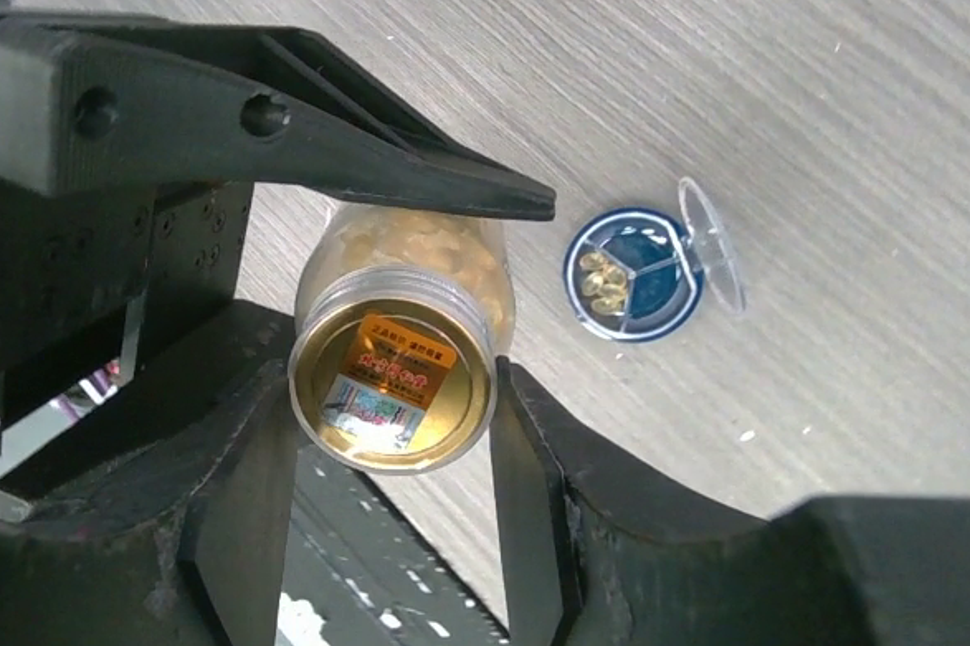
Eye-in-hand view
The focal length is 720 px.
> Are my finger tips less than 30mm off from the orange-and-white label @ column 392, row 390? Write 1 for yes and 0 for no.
1
